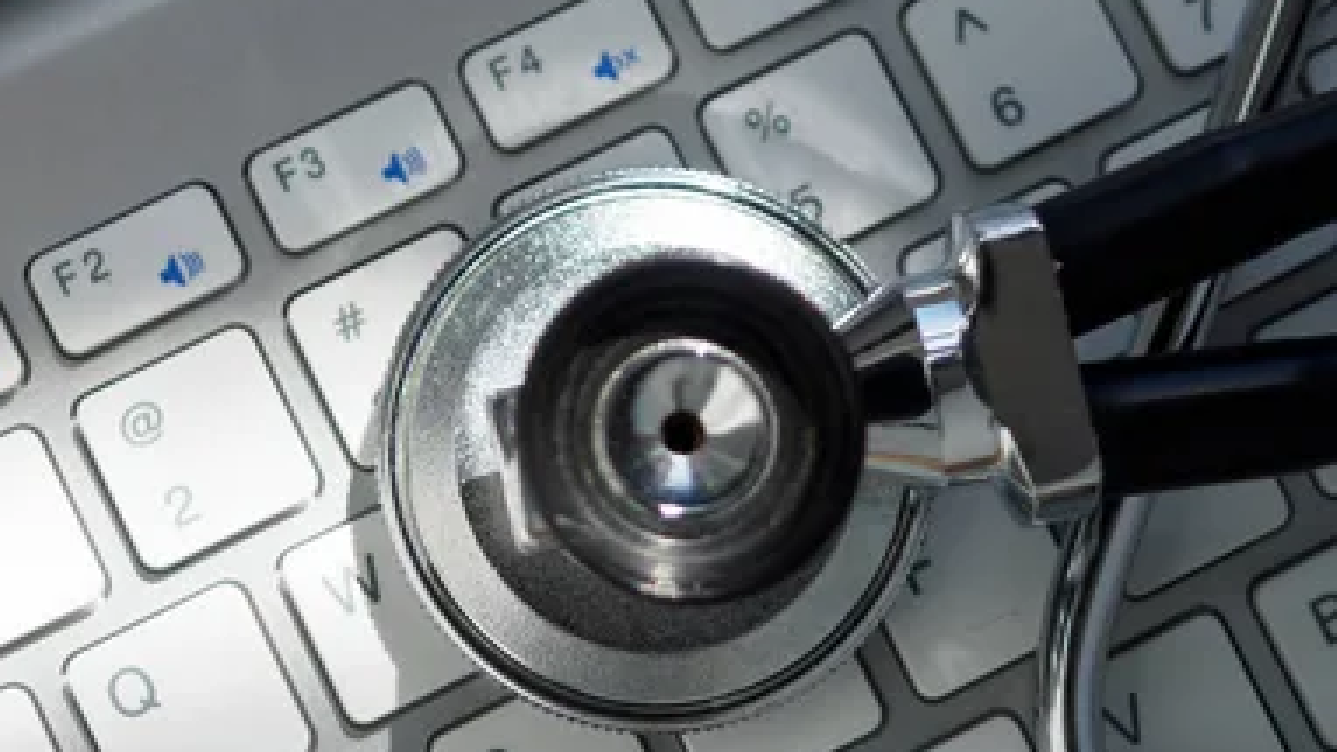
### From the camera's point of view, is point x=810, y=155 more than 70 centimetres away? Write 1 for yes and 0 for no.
0

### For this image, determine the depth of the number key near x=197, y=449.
30.1 centimetres.

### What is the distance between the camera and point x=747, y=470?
26.7 centimetres.

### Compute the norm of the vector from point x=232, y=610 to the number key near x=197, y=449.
1.3 centimetres.

